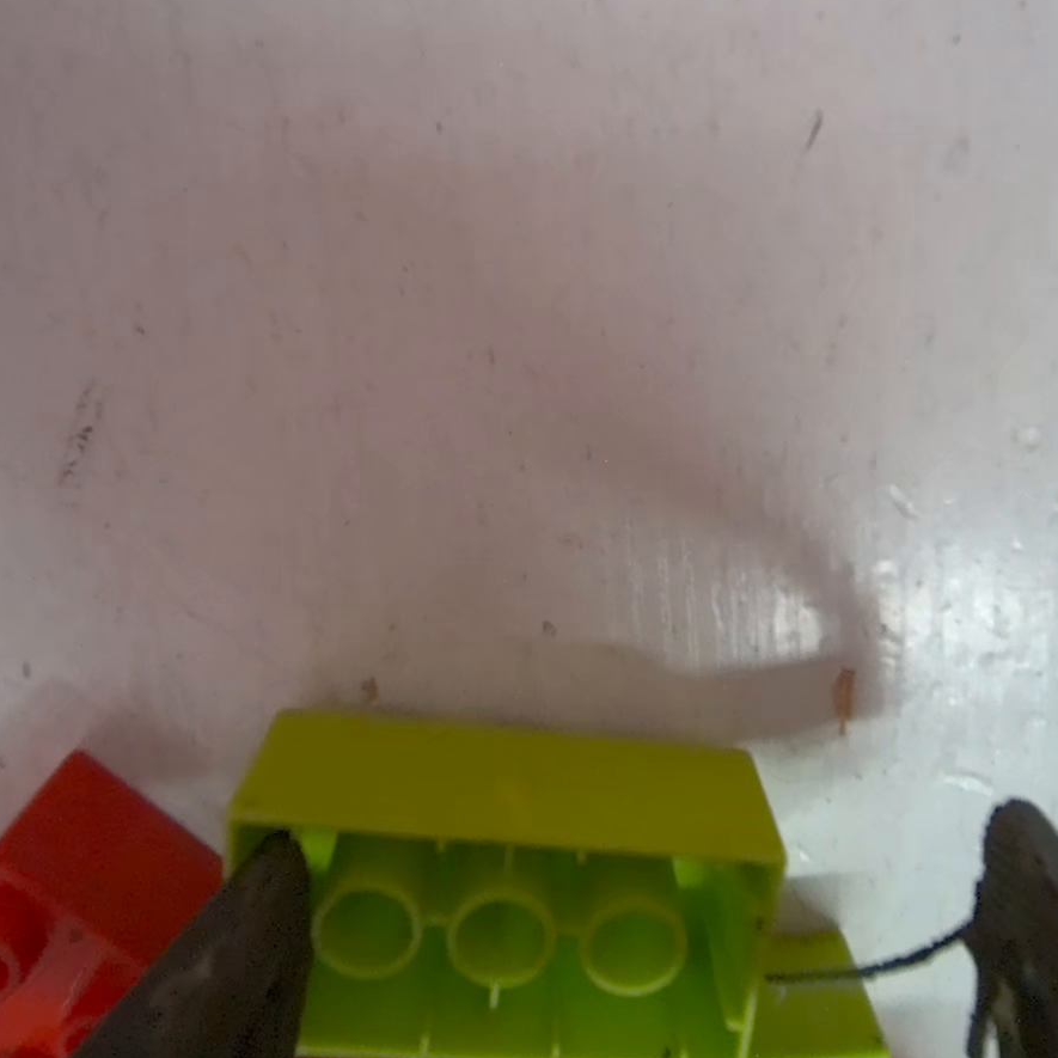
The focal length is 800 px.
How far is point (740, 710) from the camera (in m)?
0.11
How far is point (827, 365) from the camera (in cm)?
10.1
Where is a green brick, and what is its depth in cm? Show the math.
Pixel: (550, 881)
Edges: (316, 883), (767, 921)
Apparent span = √((767 − 316)² + (921 − 883)²) = 453 px
Actual span ≈ 5.2 cm
Depth = focal length × actual span ÷ apparent span = 800 × 5.2 ÷ 453 = 9.2 cm
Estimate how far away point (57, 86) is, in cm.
9.0
